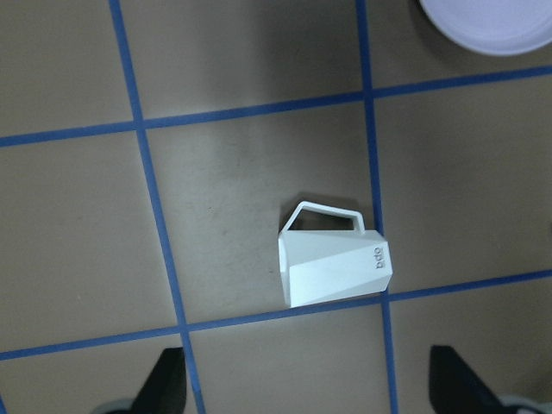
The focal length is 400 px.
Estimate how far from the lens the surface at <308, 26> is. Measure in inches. 16 inches
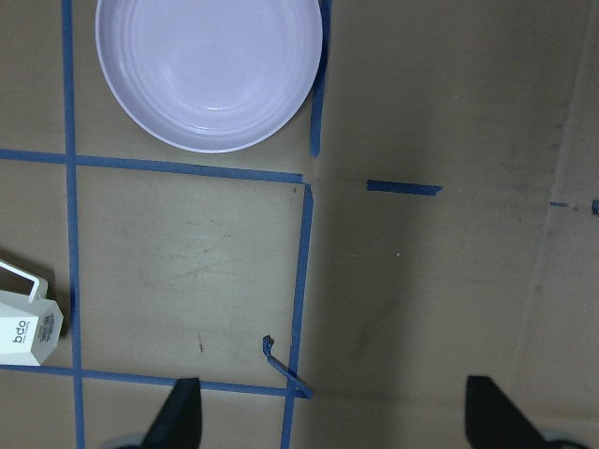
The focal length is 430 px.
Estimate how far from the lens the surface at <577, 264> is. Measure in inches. 17 inches
